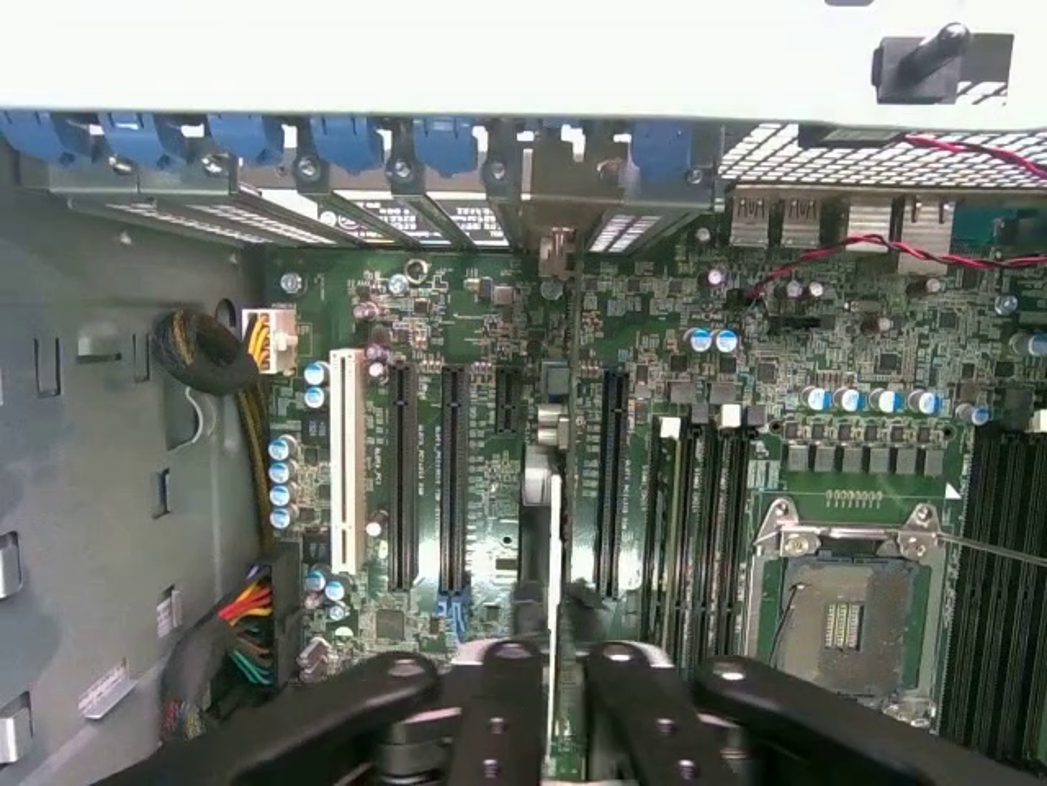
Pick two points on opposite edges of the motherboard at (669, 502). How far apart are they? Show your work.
Physical size ≈ 27.9 cm
Endpoints: (274, 520), (991, 489)
Apparent size = √((991 − 274)² + (520 − 489)²) = 718 px
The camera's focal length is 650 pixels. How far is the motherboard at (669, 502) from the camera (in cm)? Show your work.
Distance = focal length × physical size ÷ apparent size = 650 × 27.9 ÷ 718 = 25.3 cm
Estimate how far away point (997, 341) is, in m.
0.242
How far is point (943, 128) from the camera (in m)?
0.094
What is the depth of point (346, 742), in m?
0.087
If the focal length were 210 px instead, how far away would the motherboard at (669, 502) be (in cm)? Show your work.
Distance = focal length × physical size ÷ apparent size = 210 × 27.9 ÷ 718 = 8.2 cm
